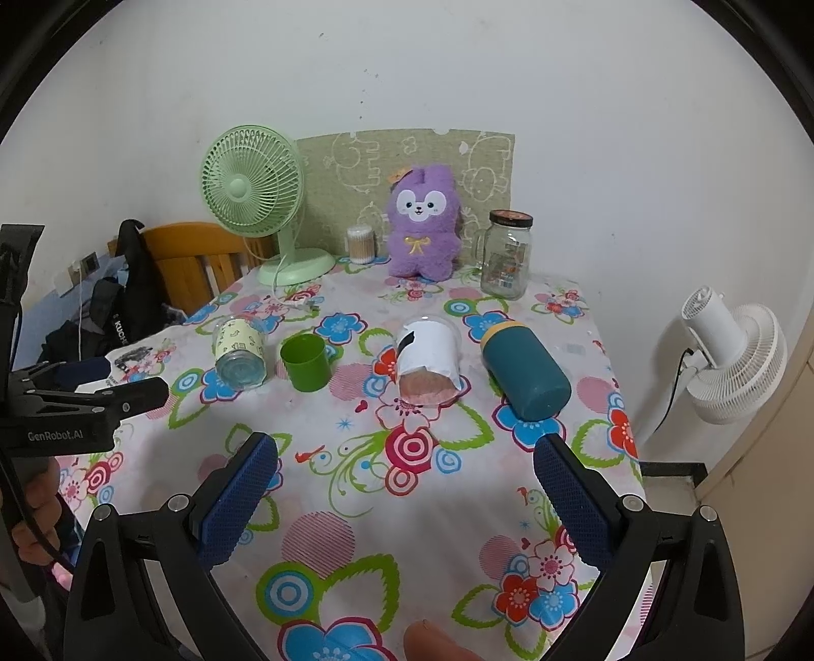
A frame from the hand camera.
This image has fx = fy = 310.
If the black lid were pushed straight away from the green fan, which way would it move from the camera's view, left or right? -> right
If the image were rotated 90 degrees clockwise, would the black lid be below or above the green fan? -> below
